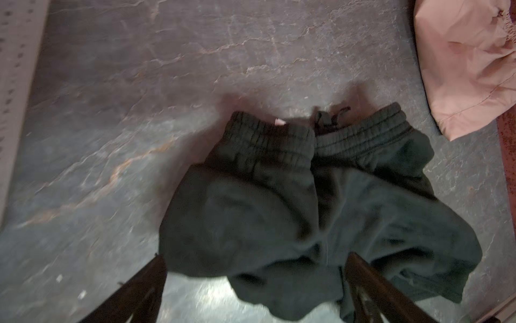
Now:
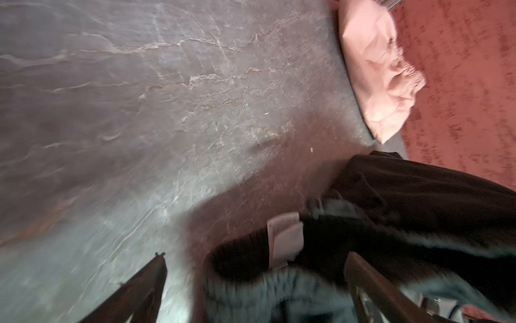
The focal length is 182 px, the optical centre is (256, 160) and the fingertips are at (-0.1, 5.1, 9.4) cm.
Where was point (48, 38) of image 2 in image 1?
[174, 47]
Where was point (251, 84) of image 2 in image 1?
[296, 72]
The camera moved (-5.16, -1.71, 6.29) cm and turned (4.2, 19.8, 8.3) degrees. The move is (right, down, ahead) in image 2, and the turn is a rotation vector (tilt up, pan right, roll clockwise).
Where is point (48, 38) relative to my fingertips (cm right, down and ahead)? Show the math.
Same point in image 1: (174, 47)
Lens distortion: small, but non-square pixels can throw off triangulation
Depth by eye ≈ 13.3 cm
Right of the camera ≈ -15.2 cm
Down from the camera ≈ -8.4 cm
From the fingertips = (right, down, depth) − fingertips = (-15.2, -8.4, 13.3) − (-0.1, 5.1, 9.4) = (-15.1, -13.5, 3.9) cm
Would the fingertips close on that exact spot? no
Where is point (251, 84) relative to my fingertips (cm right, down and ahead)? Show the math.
Same point in image 1: (296, 72)
Lens distortion: small
With the camera's turn undone = (296, 72) rotated by (-4.2, -19.8, -8.3) degrees = (221, 88)
Parallax in x = 221 − 251 = -30 px
Pixels from centre = 221 − 256 = -35 px
Depth = (focal length × move right − pixels from centre × move ahead) ÷ parallax = (182 × (-5.16) − (-35) × 6.29) ÷ (-30) = (-939.12 − (-220.15)) ÷ (-30) = -718.97 ÷ (-30) = 24.0 cm
Right of the camera ≈ -0.5 cm
Down from the camera ≈ -9.3 cm
From the fingertips = (right, down, depth) − fingertips = (-0.5, -9.3, 24.0) − (-0.1, 5.1, 9.4) = (-0.4, -14.4, 14.6) cm
Would the fingertips close on that exact spot? no
